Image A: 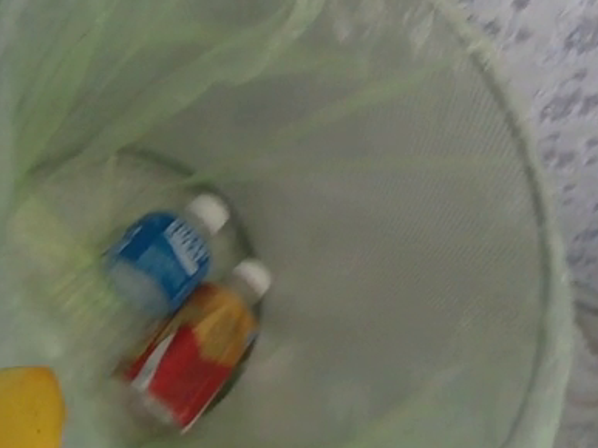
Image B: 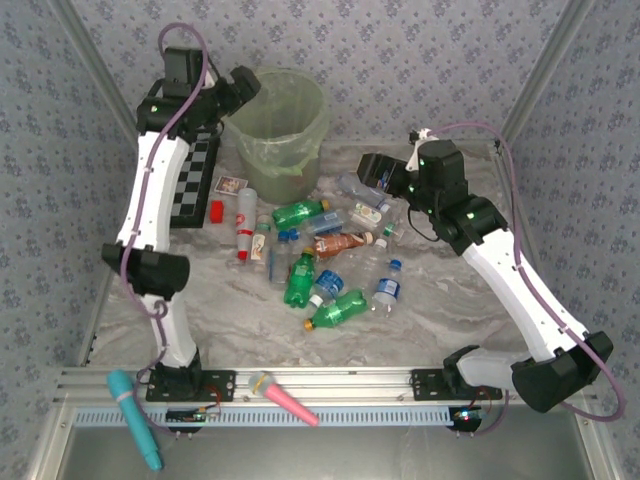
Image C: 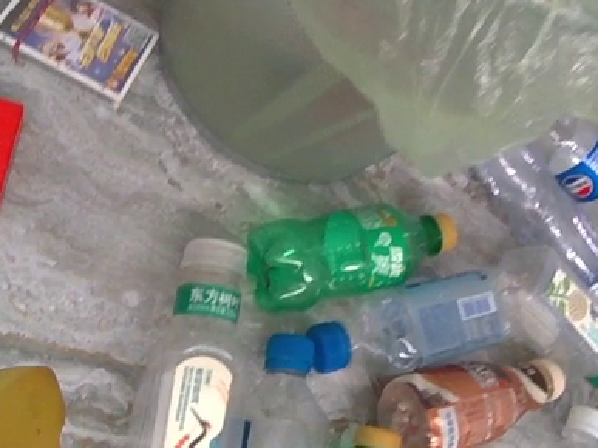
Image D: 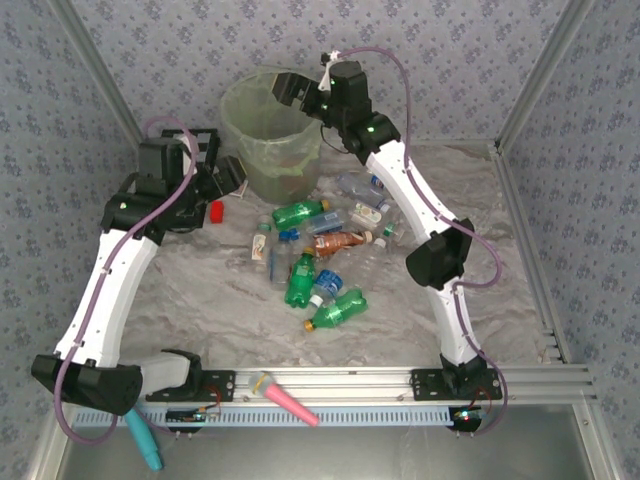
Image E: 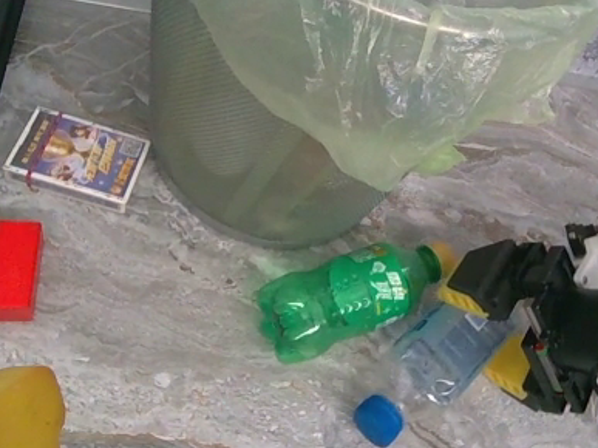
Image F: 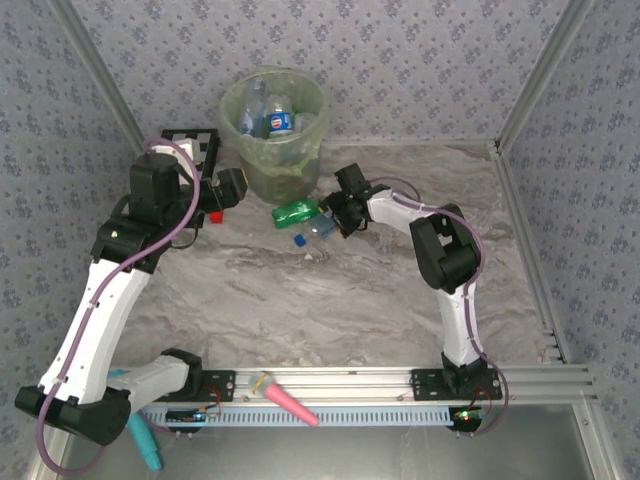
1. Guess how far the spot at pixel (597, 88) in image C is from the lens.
215 millimetres
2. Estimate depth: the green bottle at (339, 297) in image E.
430 millimetres
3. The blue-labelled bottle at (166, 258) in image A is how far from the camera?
431 millimetres
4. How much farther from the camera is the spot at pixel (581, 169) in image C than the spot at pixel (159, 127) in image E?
80 millimetres
